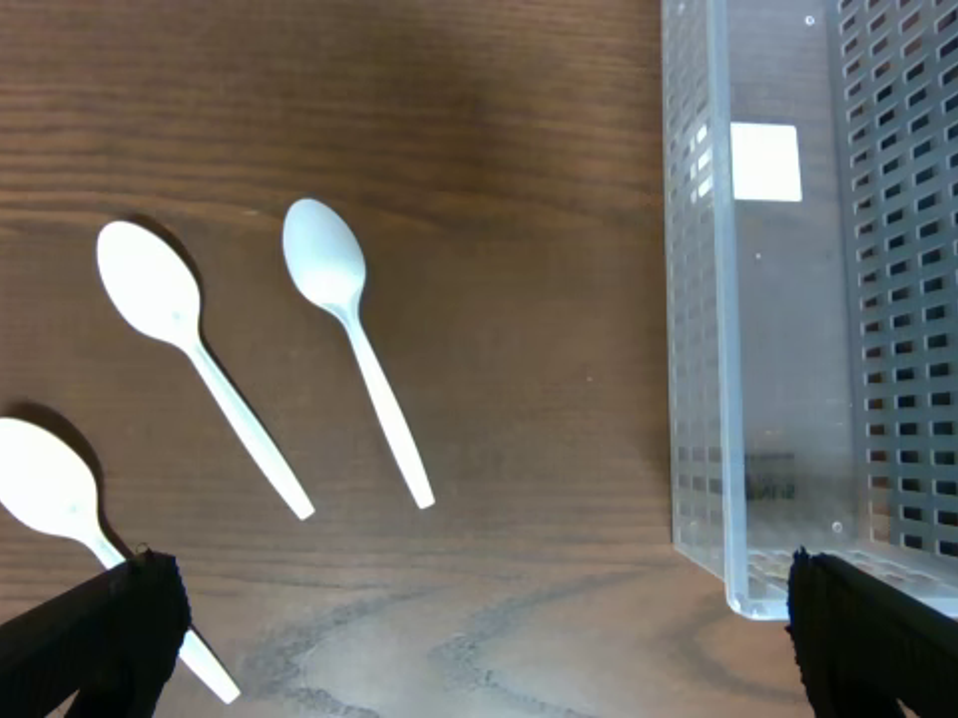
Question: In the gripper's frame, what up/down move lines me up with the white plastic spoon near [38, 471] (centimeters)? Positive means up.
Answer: -10

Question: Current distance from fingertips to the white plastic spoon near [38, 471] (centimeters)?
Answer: 29

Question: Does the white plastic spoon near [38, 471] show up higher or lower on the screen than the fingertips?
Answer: higher

